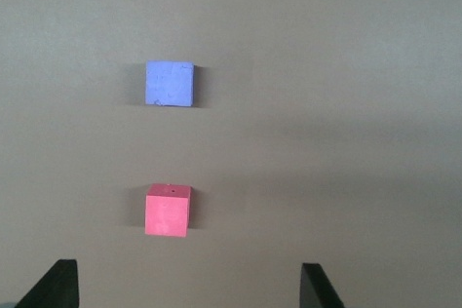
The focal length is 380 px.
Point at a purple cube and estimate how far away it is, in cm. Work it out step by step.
Location: (170, 84)
Edges: (145, 82), (193, 84)
Apparent size = sqrt((193 - 145)^2 + (84 - 82)^2) = 48 px
True size: about 6.4 cm
Depth = focal length * true size / apparent size = 380 * 6.4 / 48 = 50.7 cm
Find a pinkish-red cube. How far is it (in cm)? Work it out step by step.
Location: (167, 211)
Edges: (165, 236), (169, 184)
Apparent size = sqrt((169 - 165)^2 + (236 - 184)^2) = 52 px
True size: about 7.7 cm
Depth = focal length * true size / apparent size = 380 * 7.7 / 52 = 56.3 cm
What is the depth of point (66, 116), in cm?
57.3
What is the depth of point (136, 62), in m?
0.562
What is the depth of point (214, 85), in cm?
56.8
